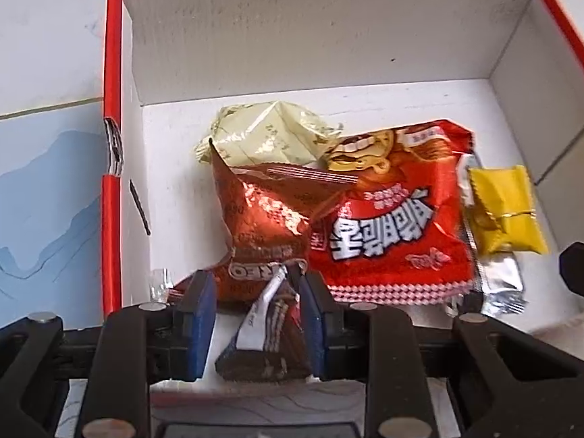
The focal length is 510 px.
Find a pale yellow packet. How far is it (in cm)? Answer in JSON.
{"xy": [264, 131], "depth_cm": 28.1}
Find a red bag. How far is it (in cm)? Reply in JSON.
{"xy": [399, 226], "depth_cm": 26.0}
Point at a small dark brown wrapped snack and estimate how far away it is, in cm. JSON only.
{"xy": [271, 341], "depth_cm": 21.8}
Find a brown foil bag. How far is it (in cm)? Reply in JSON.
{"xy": [264, 212], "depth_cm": 24.4}
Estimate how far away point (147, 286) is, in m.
0.262
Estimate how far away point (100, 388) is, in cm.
7.0
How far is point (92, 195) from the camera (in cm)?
31.1
